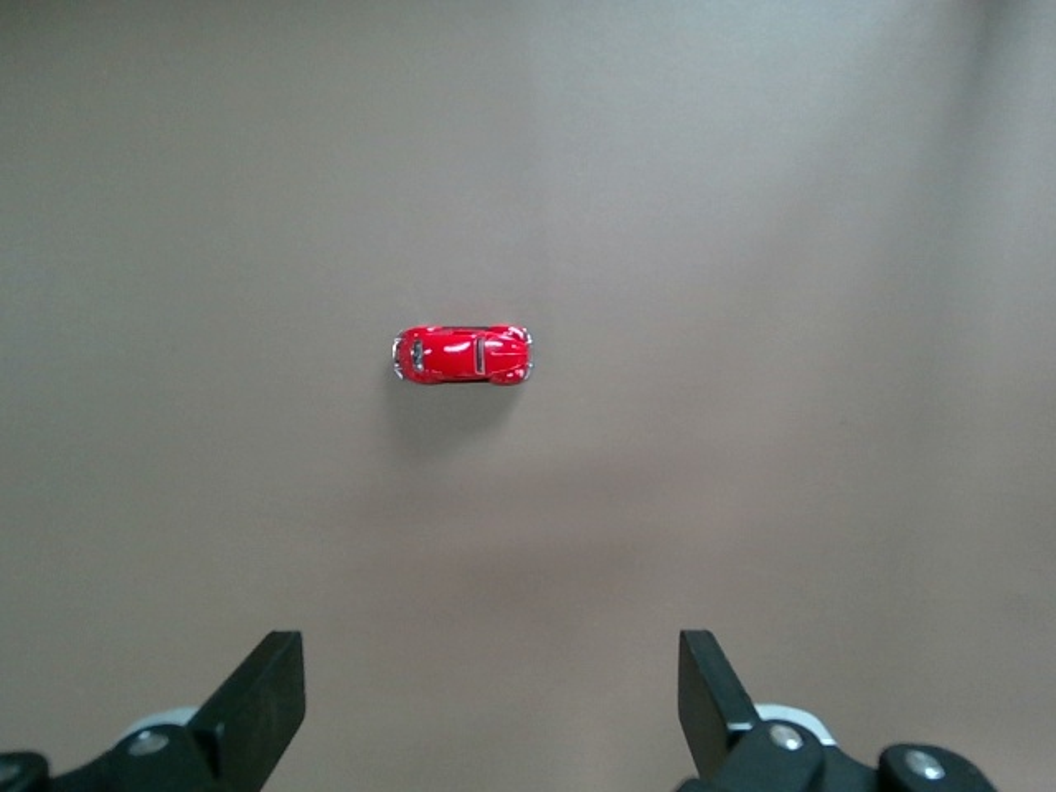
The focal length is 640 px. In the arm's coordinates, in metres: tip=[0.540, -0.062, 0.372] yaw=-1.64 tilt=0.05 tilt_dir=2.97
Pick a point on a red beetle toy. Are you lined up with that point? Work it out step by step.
Red beetle toy: at (464, 353)
Going straight down, the gripper lands at: (523, 416)
Error right in the picture ≈ -0.044 m
Error up in the picture ≈ 0.056 m
Picture right, in the arm's axes = (cos(yaw), sin(yaw)) = (cos(-1.64), sin(-1.64)) = (-0.069, -0.998)
Picture up, in the arm's axes = (-sin(yaw), cos(yaw)) = (0.998, -0.069)
Move = error right × picture right + error up × picture up = -0.044 × (-0.069, -0.998) + 0.056 × (0.998, -0.069) = (0.059, 0.040) m
New position = tip + move = (0.540, -0.062) + (0.059, 0.040) = (0.599, -0.022) m
Distance to move = √(0.059² + 0.040²) = 0.071 m
Lined up (within 0.02 m)? 0.071 ≥ 0.02, so no
